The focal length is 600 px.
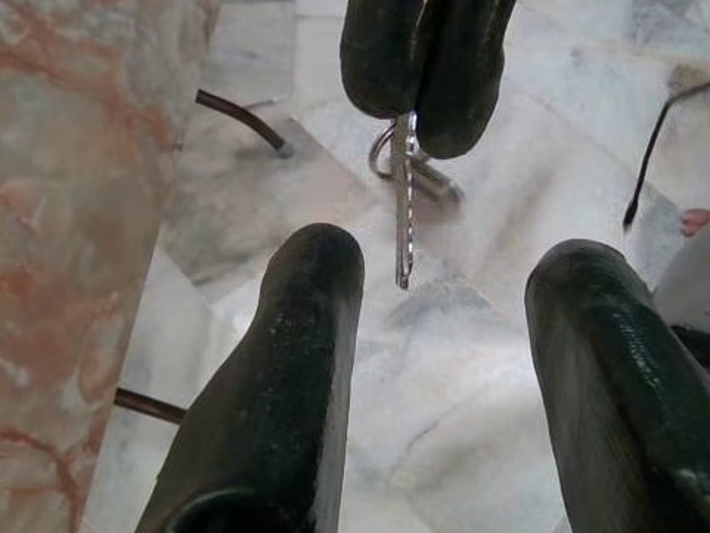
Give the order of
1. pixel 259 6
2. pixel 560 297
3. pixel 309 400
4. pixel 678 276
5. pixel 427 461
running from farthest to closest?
pixel 259 6 > pixel 427 461 > pixel 678 276 > pixel 560 297 > pixel 309 400

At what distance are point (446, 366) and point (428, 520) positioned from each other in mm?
192

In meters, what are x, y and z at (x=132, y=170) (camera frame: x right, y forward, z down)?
(-0.236, 0.648, -0.101)

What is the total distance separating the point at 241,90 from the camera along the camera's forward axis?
103.5 cm

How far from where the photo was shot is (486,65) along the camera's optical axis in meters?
0.10

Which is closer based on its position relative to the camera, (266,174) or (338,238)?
(338,238)

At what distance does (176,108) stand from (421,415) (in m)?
0.49

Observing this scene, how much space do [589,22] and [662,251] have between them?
428 mm

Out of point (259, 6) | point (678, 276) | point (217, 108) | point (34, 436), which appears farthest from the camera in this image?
point (259, 6)

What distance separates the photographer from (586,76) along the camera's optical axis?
0.95 meters

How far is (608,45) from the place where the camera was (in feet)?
3.17

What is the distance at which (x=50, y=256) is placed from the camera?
1.787ft

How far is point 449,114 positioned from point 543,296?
3.5cm

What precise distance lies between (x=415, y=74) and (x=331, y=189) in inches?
33.27

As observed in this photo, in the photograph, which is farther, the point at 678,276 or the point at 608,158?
the point at 608,158

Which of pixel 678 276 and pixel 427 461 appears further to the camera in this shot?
pixel 427 461

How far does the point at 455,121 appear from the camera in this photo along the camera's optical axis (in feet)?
0.34

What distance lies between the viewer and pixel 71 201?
566 millimetres

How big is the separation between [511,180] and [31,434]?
68.4cm

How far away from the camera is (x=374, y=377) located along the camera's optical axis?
2.679 ft

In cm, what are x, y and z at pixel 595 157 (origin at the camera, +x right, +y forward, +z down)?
(37.4, 89.9, -16.9)

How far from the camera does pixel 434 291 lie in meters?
0.85

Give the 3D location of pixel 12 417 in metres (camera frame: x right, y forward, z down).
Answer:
(-0.281, 0.513, 0.124)
